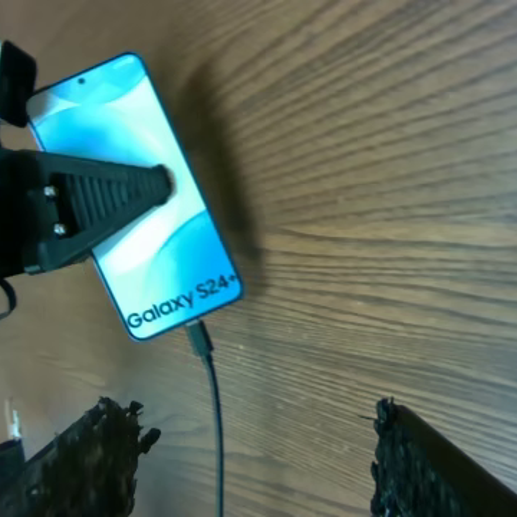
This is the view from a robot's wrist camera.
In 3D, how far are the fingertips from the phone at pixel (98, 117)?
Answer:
Close to 9.2 in.
